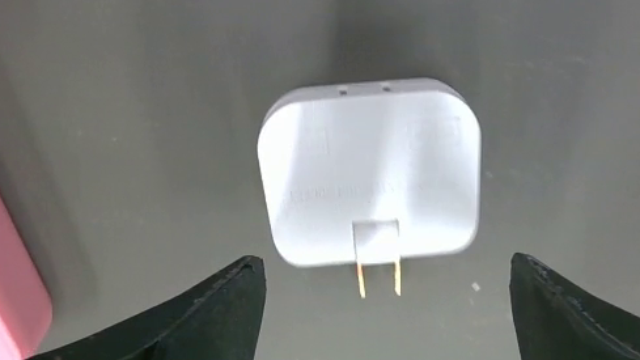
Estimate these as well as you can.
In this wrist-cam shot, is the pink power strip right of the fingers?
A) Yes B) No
B
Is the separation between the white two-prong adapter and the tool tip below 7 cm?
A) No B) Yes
B
